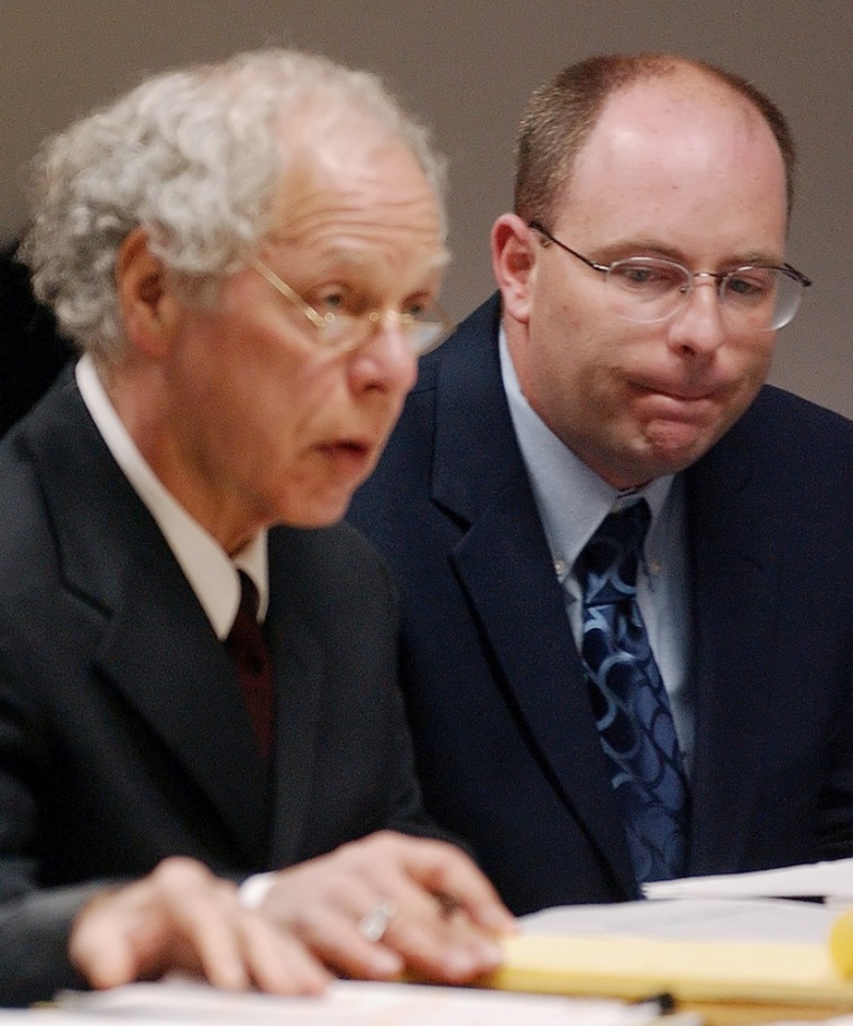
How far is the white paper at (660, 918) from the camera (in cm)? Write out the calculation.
Opposite edges: (521, 920), (832, 920)
Physical span ≈ 15.5 cm
Span in pixels = 832 - 521 = 311 px
Focal length ≈ 6770 px
Distance = focal length · physical span / span in pixels = 6770 · 15.5 / 311 = 337.4 cm
